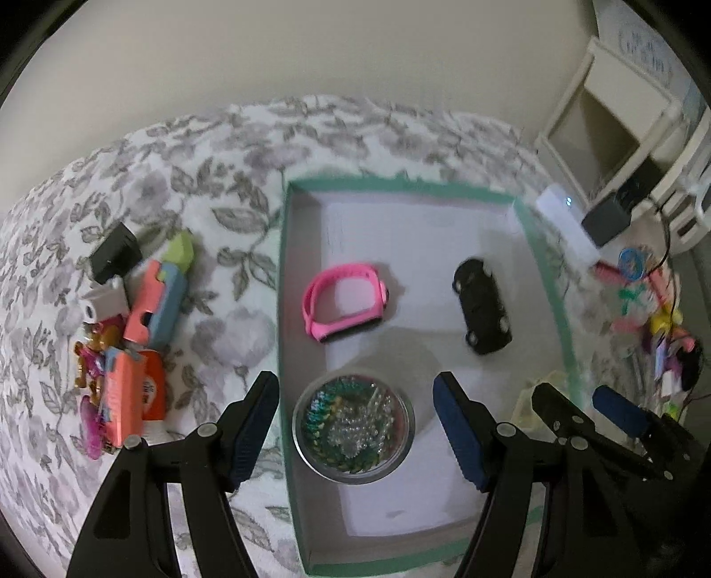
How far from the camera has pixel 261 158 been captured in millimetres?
255

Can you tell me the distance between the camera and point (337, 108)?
0.305 m

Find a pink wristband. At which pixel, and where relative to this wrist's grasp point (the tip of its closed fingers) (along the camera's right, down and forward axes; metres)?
[345,303], offset (-0.007, -0.037, 0.071)

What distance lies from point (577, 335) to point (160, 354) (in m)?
0.391

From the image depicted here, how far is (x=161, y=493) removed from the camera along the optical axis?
5.1 centimetres

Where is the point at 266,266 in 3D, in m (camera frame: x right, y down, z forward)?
(-0.070, -0.031, 0.210)

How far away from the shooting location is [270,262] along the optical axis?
21.2cm

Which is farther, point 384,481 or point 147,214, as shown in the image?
point 147,214

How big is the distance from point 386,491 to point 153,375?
0.183 m

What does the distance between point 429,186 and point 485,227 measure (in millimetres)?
73

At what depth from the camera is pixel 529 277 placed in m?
0.230

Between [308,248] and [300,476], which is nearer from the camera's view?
[300,476]

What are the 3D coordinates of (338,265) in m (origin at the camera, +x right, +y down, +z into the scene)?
(-0.011, -0.029, 0.196)

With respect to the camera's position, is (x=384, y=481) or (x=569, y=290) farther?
(x=569, y=290)

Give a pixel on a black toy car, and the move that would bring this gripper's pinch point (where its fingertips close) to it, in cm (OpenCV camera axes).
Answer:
[482, 307], offset (9.4, -3.4, 5.3)

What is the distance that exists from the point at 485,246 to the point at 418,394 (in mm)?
153

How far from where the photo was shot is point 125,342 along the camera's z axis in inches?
6.58

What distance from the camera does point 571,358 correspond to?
177mm

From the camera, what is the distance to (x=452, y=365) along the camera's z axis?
192 mm

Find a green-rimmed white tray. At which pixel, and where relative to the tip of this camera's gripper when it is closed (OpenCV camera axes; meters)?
(543, 268), offset (0.178, -0.070, 0.080)
